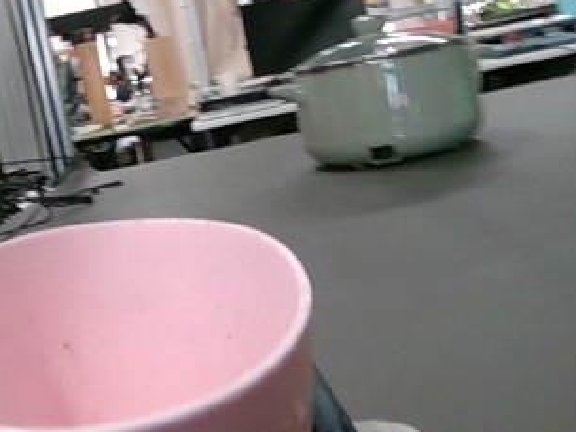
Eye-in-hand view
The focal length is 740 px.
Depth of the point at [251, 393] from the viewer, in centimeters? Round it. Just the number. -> 9
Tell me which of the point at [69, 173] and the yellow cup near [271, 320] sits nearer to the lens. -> can't see any yellow cup
